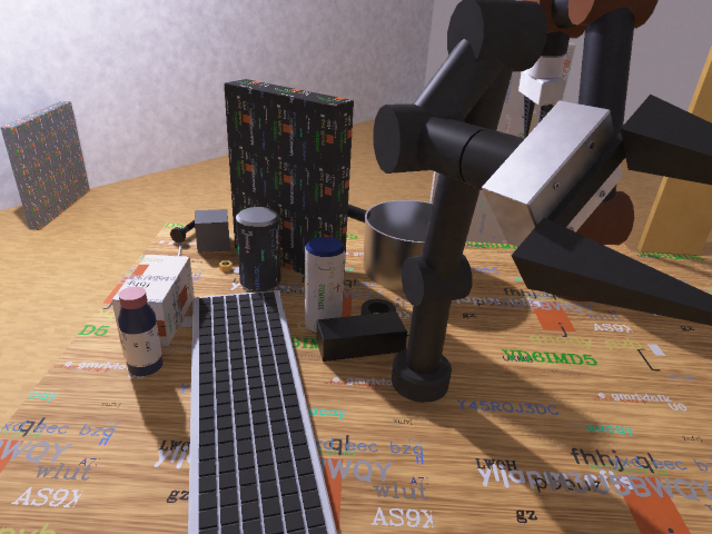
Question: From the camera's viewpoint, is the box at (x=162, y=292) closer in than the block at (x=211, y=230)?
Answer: Yes

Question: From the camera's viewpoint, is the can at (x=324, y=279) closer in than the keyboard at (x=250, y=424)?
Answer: No

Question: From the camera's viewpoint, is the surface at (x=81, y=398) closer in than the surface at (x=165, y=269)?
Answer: Yes

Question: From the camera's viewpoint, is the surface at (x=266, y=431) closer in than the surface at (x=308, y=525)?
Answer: No

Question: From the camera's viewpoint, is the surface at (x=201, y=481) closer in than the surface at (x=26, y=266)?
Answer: Yes

